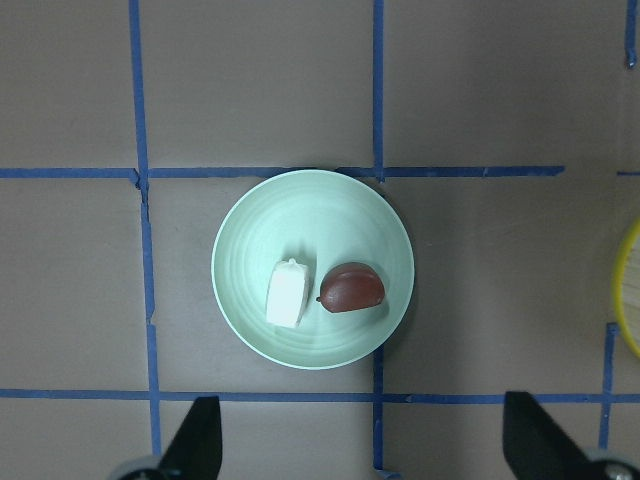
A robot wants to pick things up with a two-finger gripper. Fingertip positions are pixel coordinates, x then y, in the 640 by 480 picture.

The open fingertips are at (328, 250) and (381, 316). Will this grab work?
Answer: Yes

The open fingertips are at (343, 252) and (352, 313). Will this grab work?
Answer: Yes

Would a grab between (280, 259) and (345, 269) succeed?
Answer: No

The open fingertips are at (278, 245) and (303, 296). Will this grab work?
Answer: No

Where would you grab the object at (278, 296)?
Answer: [[260, 282], [316, 293]]

